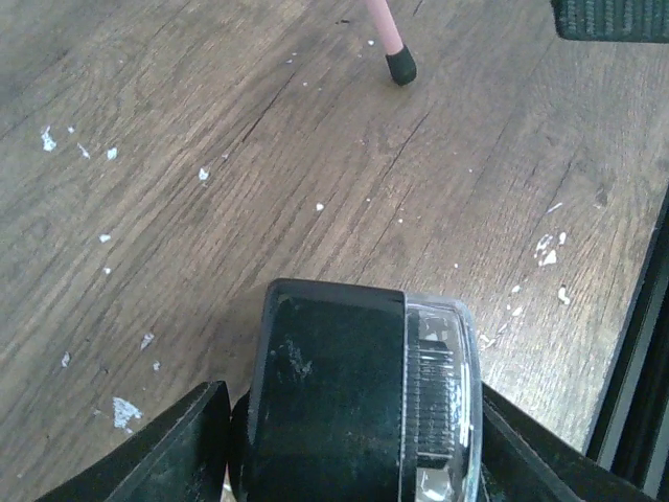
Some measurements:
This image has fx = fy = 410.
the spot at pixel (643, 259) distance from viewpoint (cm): 30.1
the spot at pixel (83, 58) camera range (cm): 31.0
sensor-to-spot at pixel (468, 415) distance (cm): 7.7
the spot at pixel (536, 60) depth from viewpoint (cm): 34.9
